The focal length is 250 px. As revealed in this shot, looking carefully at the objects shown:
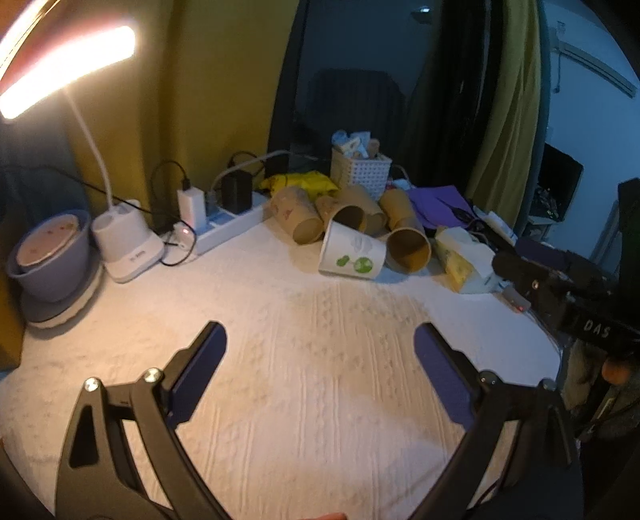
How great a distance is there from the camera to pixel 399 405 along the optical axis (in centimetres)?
19.8

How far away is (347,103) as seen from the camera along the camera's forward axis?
56.7cm

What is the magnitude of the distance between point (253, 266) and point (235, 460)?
24.8 cm

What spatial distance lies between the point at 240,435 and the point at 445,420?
19.6 centimetres

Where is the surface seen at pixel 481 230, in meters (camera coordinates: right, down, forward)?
(0.360, -0.063, 0.454)

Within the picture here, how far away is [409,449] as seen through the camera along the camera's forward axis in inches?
6.33

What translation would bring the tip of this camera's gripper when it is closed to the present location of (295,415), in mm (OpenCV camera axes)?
(-20, 103, 54)

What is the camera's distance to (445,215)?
18.80 inches

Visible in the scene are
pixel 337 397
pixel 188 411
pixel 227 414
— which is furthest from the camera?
pixel 337 397

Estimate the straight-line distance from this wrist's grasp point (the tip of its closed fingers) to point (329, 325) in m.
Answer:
0.147

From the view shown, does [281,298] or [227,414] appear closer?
[227,414]

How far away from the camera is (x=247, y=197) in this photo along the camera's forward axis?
1.273 ft

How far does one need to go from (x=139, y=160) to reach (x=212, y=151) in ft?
0.404

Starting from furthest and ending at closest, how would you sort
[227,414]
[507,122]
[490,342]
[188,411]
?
[507,122], [490,342], [227,414], [188,411]

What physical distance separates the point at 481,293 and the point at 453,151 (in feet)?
2.659

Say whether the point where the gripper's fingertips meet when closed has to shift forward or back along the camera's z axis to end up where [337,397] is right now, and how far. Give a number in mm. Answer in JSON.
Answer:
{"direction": "forward", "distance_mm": 73}

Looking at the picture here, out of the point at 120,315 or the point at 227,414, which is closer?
the point at 227,414

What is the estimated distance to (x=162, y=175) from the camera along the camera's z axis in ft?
1.011

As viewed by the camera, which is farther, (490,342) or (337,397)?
(490,342)

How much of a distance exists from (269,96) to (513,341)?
1.783 ft

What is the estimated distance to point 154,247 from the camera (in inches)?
12.20

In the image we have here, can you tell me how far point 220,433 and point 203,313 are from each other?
0.140m

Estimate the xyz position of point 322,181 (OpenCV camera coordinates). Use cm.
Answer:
(0.7, -14.9, 45.4)

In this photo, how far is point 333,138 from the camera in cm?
45.2

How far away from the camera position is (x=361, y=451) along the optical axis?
160 mm

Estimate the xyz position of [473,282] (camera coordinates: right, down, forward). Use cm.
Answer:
(23.4, 3.5, 31.6)

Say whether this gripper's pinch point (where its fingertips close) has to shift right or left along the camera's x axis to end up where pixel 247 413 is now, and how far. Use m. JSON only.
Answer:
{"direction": "left", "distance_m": 0.063}
